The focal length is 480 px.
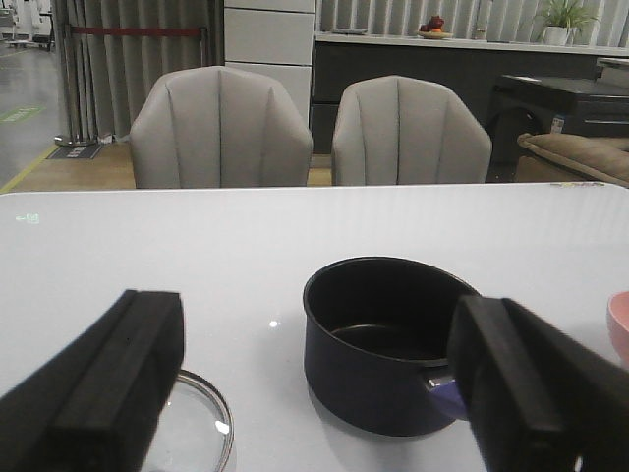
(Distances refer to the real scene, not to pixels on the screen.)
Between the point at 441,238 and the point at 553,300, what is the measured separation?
7.96 inches

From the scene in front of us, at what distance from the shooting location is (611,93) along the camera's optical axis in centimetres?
198.3

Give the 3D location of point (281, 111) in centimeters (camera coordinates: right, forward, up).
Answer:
(-9.5, 135.5, 28.8)

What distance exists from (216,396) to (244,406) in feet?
0.086

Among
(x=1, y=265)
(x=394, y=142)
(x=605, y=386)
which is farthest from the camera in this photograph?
(x=394, y=142)

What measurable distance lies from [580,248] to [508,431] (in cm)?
80.3

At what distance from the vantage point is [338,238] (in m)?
0.761

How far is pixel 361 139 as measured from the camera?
1397 mm

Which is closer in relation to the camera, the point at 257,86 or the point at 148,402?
the point at 148,402

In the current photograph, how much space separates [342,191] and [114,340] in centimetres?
87.8

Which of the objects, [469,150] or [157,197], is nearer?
[157,197]

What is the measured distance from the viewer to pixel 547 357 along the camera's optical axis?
0.272ft

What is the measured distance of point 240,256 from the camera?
27.08 inches

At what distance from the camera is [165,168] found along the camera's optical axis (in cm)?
130.0

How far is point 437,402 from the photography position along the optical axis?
346 mm

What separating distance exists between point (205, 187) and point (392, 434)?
1.098 metres

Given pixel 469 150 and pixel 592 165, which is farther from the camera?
pixel 592 165

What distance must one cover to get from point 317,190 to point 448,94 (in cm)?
71.3

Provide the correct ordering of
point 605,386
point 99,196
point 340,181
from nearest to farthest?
point 605,386 < point 99,196 < point 340,181

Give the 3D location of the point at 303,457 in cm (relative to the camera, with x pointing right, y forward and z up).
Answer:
(-1.0, 38.3, -19.2)

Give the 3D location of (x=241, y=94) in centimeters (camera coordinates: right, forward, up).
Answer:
(-21.1, 137.6, 34.0)

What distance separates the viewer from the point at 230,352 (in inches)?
19.47

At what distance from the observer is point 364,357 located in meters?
0.372
